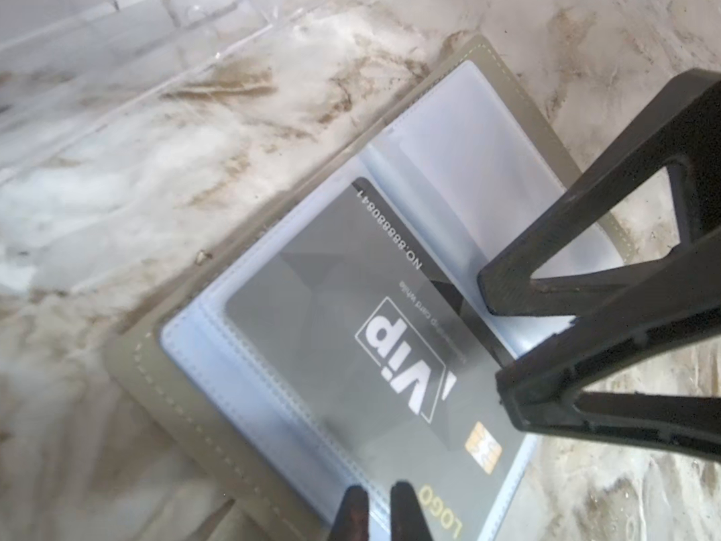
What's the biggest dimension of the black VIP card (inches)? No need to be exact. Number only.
3
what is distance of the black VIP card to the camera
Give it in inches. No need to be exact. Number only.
5
